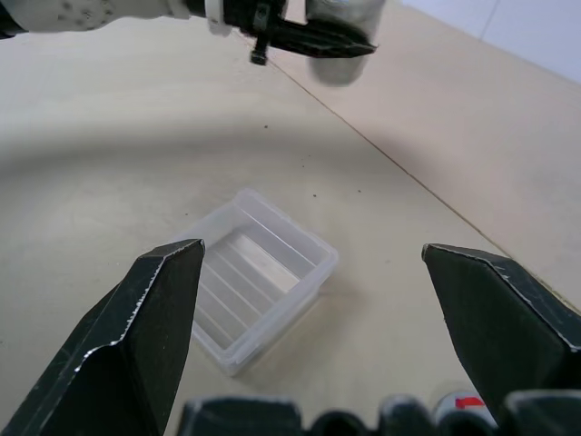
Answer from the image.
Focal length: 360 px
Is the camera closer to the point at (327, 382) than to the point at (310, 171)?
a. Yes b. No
a. Yes

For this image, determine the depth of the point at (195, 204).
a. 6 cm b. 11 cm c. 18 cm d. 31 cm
d. 31 cm

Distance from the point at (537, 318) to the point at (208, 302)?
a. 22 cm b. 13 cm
a. 22 cm

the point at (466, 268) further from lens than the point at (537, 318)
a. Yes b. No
a. Yes

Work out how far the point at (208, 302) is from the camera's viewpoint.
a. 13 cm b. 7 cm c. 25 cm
c. 25 cm

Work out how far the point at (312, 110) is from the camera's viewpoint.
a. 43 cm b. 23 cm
a. 43 cm

